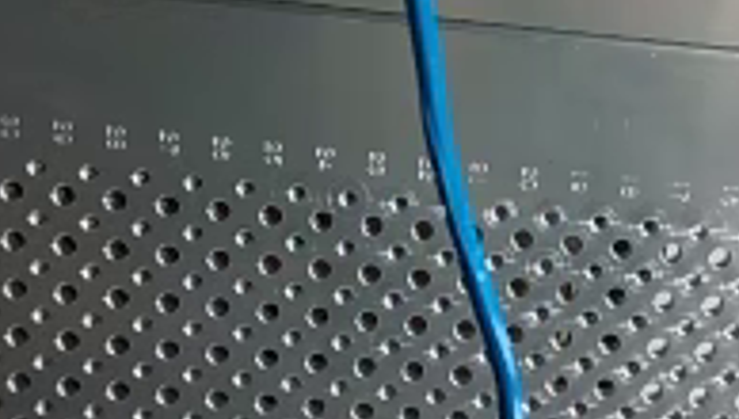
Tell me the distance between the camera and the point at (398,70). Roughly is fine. 45 centimeters
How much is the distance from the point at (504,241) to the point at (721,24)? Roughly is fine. 12 centimeters
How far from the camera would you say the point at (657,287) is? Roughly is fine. 45 centimeters
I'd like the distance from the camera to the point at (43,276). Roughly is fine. 48 centimeters
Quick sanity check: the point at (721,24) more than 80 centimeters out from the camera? Nope
